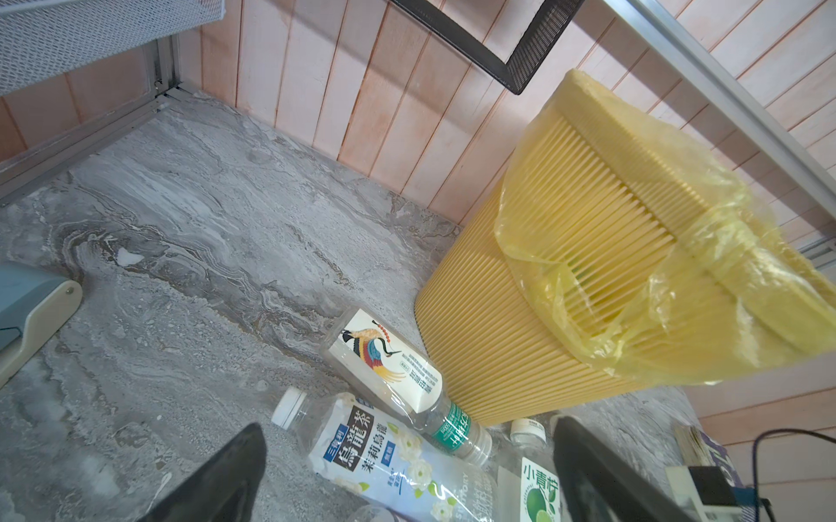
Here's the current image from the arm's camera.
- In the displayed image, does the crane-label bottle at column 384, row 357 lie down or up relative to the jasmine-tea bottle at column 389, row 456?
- Up
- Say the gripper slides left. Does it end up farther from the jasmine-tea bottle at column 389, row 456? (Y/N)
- N
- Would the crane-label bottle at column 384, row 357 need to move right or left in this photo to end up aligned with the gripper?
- Right
